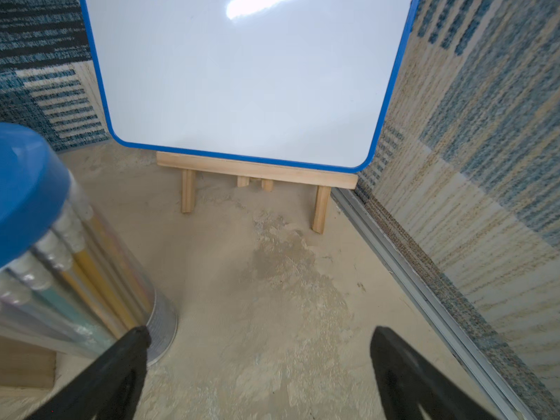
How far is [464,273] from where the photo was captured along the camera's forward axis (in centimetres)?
29.0

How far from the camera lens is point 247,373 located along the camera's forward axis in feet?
0.74

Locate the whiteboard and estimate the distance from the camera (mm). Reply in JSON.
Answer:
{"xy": [247, 79], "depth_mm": 231}

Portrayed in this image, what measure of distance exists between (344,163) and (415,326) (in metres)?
0.19

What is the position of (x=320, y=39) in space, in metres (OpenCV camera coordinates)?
(0.036, -0.143, 0.215)

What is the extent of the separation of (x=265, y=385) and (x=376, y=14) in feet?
1.06

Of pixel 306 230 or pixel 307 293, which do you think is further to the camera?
pixel 306 230

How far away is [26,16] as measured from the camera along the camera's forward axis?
0.28m

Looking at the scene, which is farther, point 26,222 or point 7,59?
point 7,59

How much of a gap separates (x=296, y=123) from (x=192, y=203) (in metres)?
0.17

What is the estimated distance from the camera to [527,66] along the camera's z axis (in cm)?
20.0

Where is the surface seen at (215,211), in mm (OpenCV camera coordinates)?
(-92, 2, 326)

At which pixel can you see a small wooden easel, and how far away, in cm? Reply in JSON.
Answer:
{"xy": [255, 170], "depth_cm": 26.2}

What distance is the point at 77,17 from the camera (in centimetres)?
29.8

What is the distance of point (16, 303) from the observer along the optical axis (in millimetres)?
81

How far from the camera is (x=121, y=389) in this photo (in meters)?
0.08

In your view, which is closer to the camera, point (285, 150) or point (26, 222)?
point (26, 222)

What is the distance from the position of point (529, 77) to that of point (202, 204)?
34.3cm

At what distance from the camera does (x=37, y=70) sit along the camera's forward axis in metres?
0.31
